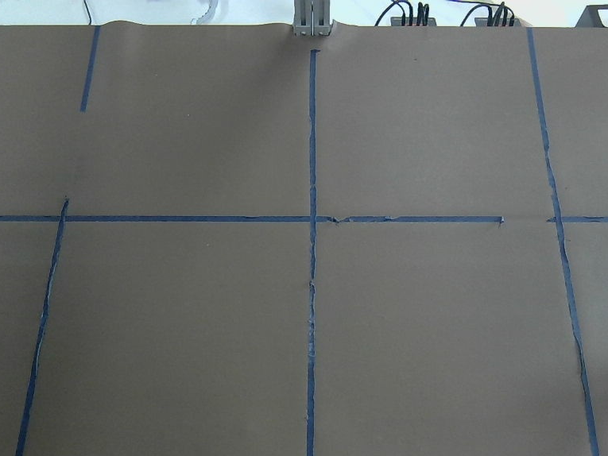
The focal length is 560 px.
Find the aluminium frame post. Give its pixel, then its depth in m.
(311, 17), 0.989 m
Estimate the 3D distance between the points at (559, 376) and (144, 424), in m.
0.602
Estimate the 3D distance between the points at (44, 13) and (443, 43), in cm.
84.0
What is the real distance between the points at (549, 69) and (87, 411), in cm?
96.6
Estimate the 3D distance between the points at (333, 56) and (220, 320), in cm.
53.6
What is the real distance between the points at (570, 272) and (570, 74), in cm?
39.4
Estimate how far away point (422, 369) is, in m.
0.813
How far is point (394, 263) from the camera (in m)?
0.869
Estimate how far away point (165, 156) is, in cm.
93.6
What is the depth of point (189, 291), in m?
0.853
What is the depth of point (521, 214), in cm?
90.3
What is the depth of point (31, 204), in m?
0.900
